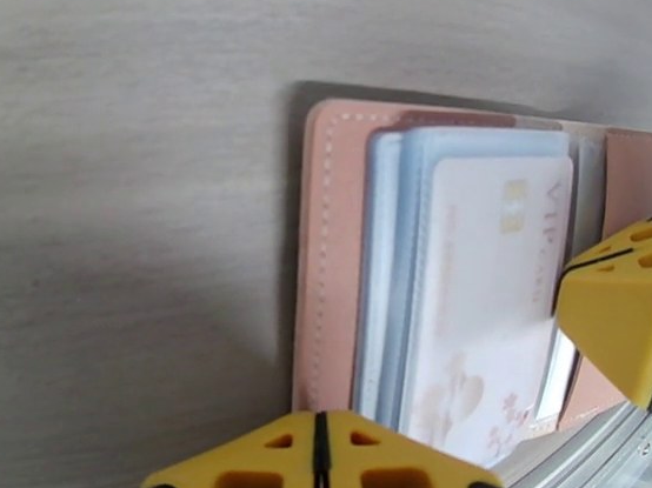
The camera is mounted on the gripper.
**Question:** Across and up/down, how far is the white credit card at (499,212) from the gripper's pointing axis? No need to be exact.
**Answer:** Right by 4 centimetres, then up by 4 centimetres.

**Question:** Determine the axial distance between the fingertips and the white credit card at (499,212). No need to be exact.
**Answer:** About 3 centimetres.

